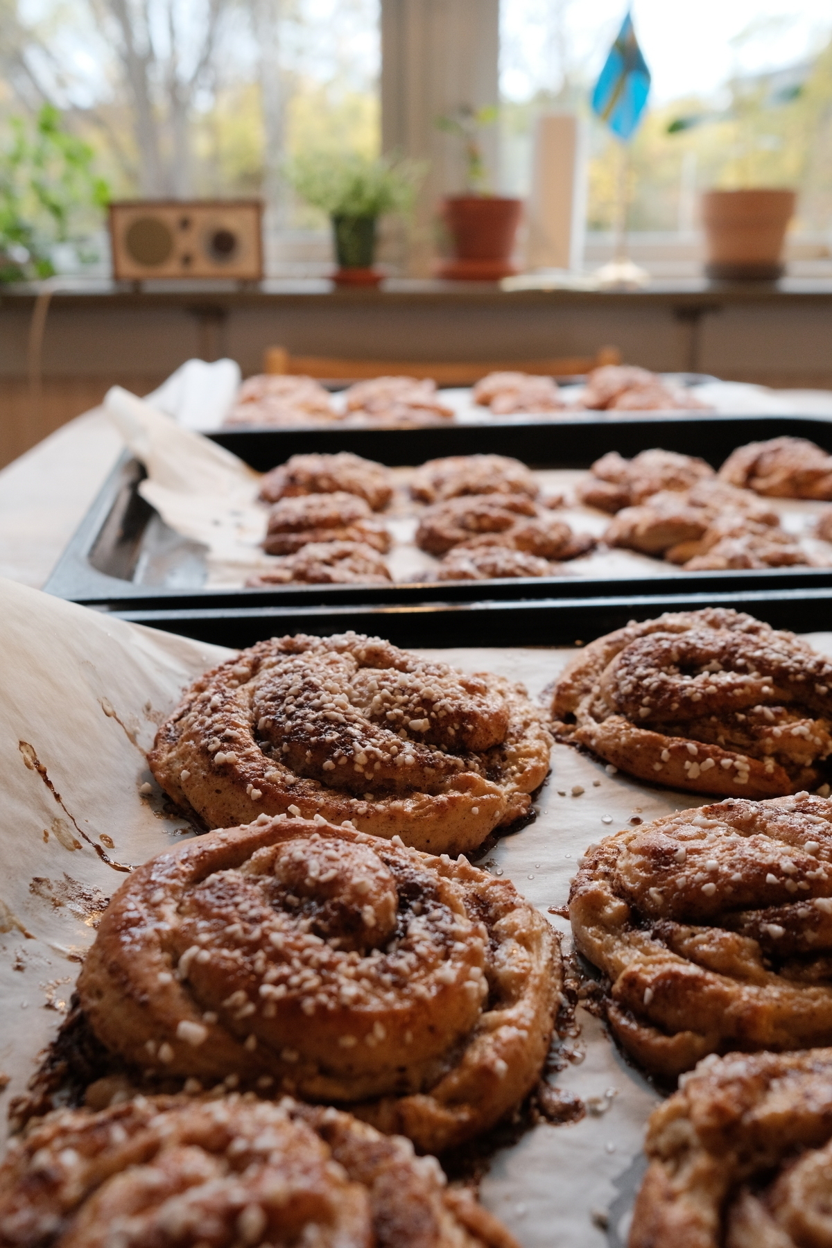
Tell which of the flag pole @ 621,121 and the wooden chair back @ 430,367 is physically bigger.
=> The larger object between the wooden chair back @ 430,367 and the flag pole @ 621,121 turns out to be the wooden chair back.
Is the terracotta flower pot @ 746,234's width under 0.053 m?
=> no
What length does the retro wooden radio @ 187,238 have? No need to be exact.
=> Lengthwise, the retro wooden radio @ 187,238 comes in at around 0.2 m.
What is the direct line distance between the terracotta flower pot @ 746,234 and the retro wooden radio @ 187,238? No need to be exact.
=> In the real scene, the terracotta flower pot @ 746,234 and the retro wooden radio @ 187,238 are separated by 0.7 m, point to point.
